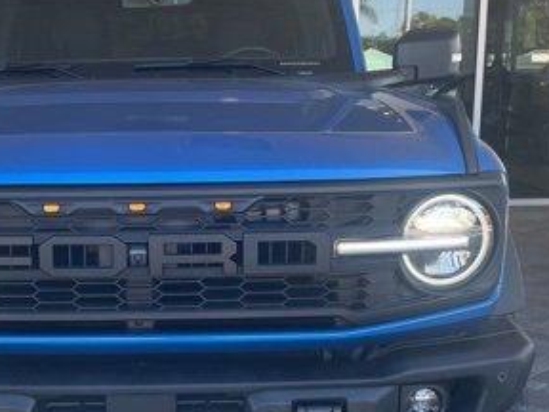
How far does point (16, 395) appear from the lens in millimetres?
2388

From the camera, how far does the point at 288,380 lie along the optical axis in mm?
2481

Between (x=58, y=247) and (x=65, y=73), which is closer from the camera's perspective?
(x=58, y=247)

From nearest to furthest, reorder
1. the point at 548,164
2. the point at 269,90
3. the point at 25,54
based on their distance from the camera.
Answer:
the point at 269,90
the point at 25,54
the point at 548,164

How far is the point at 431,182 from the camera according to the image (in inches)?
102

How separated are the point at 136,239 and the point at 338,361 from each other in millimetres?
648

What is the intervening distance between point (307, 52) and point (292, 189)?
1.42 m

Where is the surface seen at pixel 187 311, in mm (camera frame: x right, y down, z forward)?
(-229, 280, 2513)

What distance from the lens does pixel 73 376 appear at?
2.45 metres

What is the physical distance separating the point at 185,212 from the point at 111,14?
159cm

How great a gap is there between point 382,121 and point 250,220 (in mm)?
557

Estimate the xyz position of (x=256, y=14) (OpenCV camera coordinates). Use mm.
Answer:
(-78, -757, 3890)

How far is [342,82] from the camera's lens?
3.49 metres

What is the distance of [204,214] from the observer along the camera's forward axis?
250cm

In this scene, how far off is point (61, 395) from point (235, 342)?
482 mm

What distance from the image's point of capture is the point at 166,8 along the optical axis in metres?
3.83

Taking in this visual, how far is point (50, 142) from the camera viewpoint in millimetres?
2546

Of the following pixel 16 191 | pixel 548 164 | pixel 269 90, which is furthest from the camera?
pixel 548 164

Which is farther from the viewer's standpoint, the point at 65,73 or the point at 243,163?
the point at 65,73

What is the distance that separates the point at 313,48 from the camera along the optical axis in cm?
383

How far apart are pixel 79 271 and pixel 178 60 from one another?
139 centimetres

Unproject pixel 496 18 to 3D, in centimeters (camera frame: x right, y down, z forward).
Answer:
(214, -181, 985)
